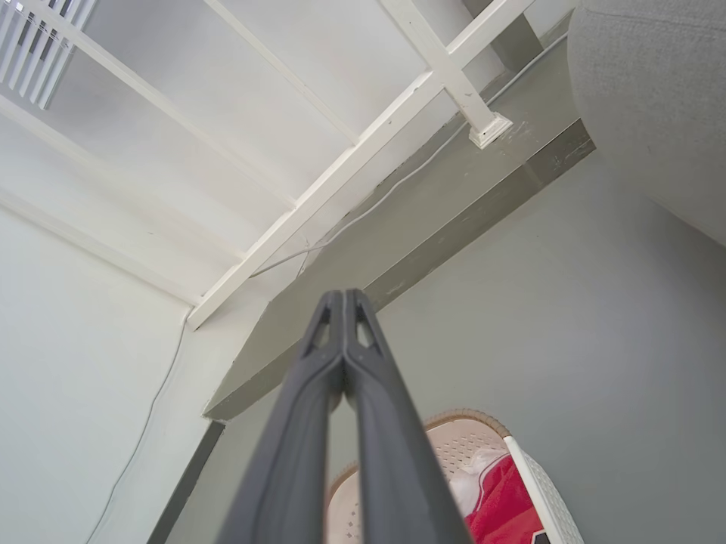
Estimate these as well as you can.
i need the depth for the spot at column 449, row 190
A: 1.536 m
B: 0.373 m
C: 0.184 m
D: 0.757 m
Answer: D
Work out how far the spot at column 511, row 124 is from the camera's viewpoint.
A: 0.399 m
B: 0.725 m
Answer: B
Estimate the distance between the camera and the spot at column 190, row 205.
A: 0.957 m
B: 0.547 m
Answer: A
